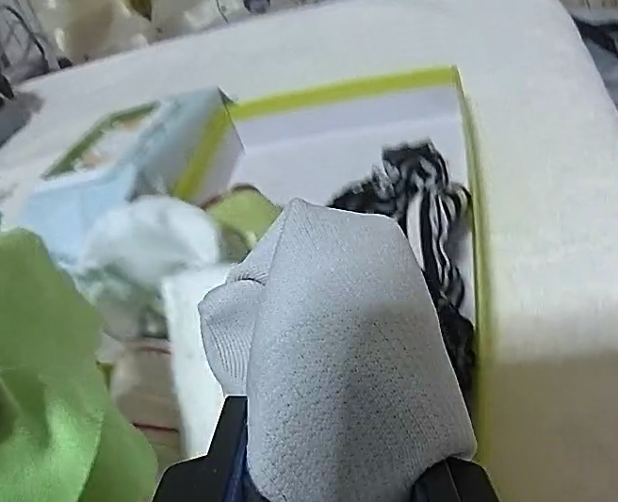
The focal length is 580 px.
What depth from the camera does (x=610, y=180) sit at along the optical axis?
10.40 inches

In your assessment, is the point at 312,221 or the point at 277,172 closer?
the point at 312,221

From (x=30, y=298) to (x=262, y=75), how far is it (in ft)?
1.19

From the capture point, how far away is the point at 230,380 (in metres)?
0.13

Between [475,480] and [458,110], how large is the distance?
0.28 metres

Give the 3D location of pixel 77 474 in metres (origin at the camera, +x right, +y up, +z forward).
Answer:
(-0.055, -0.052, 0.122)

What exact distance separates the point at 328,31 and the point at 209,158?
0.23 meters

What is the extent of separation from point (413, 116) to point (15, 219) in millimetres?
324

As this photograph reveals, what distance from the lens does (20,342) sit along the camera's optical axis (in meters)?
0.13

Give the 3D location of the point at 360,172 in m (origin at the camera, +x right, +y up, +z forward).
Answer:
(0.029, 0.044, 0.327)

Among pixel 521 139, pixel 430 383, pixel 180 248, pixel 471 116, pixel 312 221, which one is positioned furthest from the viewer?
pixel 471 116

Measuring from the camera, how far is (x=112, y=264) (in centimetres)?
21.9

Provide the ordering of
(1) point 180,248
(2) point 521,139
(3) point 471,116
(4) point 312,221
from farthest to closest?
(3) point 471,116, (2) point 521,139, (1) point 180,248, (4) point 312,221

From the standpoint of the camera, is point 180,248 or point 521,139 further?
point 521,139

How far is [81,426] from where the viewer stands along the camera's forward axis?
0.13 m

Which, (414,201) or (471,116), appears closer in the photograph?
(414,201)

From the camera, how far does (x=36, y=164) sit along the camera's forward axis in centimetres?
50.2

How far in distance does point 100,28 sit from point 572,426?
775 mm

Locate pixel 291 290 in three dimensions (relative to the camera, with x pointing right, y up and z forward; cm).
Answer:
(-0.3, -0.8, 11.6)

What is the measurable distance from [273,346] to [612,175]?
234mm

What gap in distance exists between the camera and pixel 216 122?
355 mm

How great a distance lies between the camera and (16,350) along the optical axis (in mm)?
131

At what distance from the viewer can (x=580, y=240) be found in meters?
0.24
